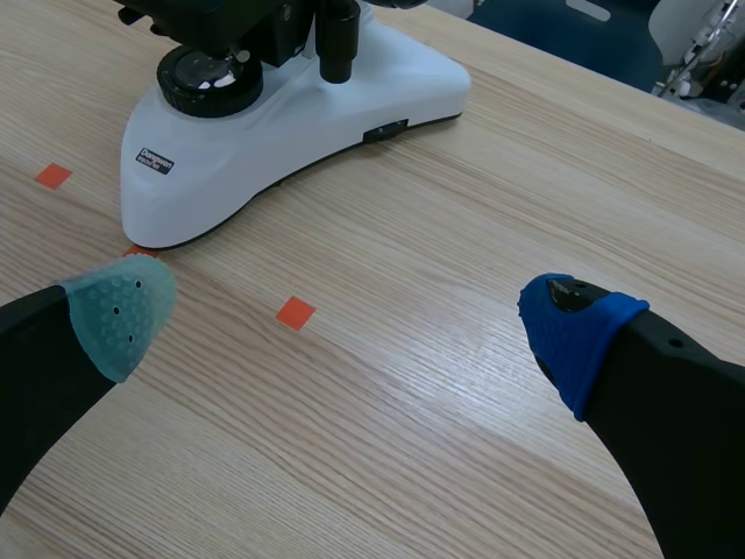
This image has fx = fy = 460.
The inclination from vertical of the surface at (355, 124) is 2°.
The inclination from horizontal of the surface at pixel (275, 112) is 53°.
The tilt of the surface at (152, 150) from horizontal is 23°.
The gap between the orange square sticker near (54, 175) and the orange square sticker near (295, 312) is 195 mm.
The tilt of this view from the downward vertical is 29°.
